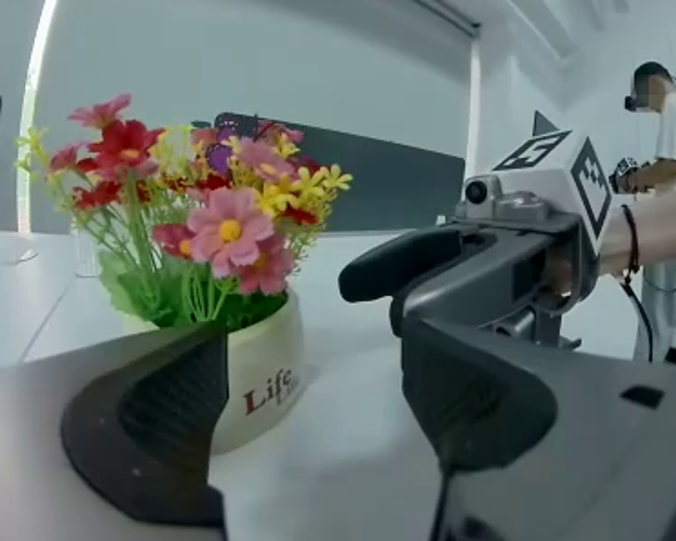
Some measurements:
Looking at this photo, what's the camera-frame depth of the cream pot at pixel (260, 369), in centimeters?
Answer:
14.6 centimeters.
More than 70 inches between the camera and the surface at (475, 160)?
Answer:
No.
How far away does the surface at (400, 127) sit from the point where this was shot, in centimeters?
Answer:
92.5 centimeters.
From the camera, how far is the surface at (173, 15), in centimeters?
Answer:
44.4 centimeters.
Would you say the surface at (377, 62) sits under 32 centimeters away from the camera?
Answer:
No.
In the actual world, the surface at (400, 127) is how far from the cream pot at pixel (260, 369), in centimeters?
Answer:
101.3 centimeters.
